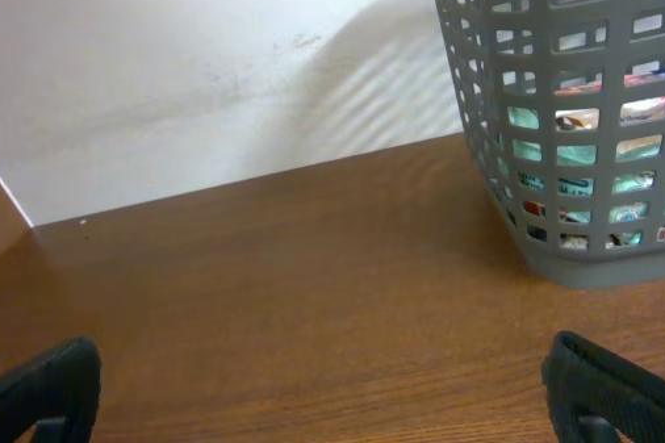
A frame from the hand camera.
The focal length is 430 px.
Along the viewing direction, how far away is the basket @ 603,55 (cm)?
~21.4 cm
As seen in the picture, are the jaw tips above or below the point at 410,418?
above
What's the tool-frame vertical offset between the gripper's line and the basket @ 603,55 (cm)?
4.7 cm up
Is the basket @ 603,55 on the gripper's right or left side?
right
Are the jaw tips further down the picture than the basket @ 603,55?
yes
